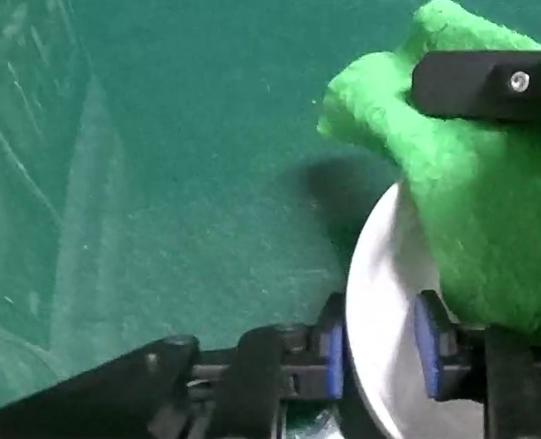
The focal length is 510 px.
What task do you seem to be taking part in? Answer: A white dish seems to be getting wiped with a green cloth.
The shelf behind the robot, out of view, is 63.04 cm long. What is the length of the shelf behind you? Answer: 63.04 cm
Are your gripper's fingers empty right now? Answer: No, they aren't.
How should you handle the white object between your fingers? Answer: Hold its rim firmly but gently so that it doesn't slip or crack.
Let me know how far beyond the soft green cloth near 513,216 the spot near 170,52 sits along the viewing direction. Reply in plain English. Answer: Relative to the camera, the spot near 170,52 is deeper than the soft green cloth near 513,216 by 133 millimetres.
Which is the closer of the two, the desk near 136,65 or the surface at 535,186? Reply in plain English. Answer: Out of the desk near 136,65 and the surface at 535,186, closest to the camera is the surface at 535,186.
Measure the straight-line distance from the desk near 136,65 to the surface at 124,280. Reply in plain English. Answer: Measured point to point, the desk near 136,65 and the surface at 124,280 are 110 millimetres apart.
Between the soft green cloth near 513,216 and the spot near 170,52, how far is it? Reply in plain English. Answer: In the real scene, the spot near 170,52 and the soft green cloth near 513,216 are separated by 189 millimetres, point to point.
